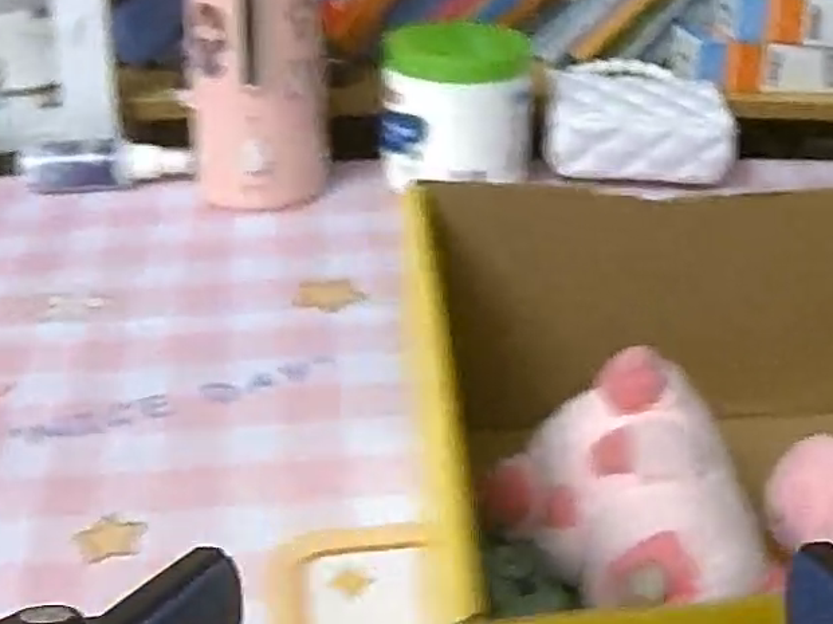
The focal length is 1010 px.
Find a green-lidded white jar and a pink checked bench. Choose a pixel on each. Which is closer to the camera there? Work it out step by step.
Green-lidded white jar: pixel (458, 105), depth ≈ 59.9 cm
Pink checked bench: pixel (6, 333), depth ≈ 48.6 cm
Depths: 48.6 < 59.9
Closer: pink checked bench
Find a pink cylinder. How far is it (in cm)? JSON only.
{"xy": [254, 71], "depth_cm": 57.1}
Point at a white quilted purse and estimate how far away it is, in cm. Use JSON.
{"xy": [643, 118], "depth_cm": 65.7}
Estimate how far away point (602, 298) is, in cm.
41.3
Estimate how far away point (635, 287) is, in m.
0.412
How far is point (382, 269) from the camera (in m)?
0.566
